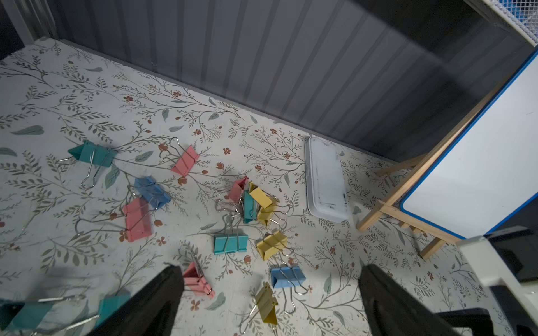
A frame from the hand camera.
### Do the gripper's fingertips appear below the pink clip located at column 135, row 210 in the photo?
yes

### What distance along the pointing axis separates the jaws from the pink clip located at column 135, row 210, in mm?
roughly 146 millimeters

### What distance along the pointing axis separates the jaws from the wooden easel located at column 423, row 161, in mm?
roughly 252 millimeters

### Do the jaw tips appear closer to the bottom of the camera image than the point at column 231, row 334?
no

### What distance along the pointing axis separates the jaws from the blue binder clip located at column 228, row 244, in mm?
roughly 148 millimeters

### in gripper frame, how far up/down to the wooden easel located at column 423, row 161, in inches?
down by 2.3 inches

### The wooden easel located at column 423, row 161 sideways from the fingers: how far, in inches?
right by 11.2 inches

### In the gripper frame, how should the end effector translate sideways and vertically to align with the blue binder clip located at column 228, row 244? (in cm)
left by 6.2 centimeters, down by 14.3 centimeters

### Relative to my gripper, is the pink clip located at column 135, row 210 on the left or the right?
left

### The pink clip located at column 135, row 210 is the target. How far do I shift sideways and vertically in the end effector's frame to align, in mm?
left by 185 millimeters, down by 80 millimeters

